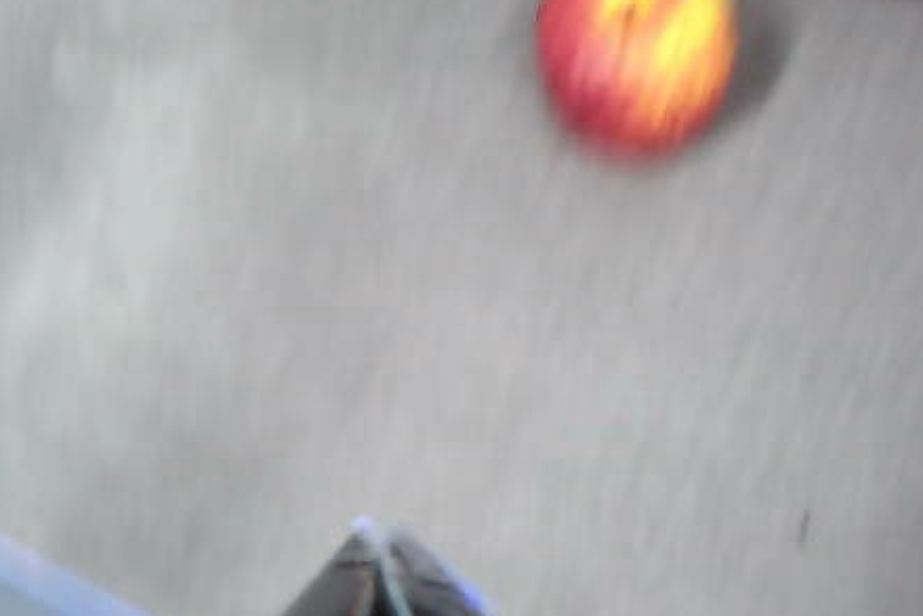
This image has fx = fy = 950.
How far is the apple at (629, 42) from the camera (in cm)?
33.9
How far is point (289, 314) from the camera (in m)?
0.411
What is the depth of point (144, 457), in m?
0.409
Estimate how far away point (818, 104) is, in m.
0.366
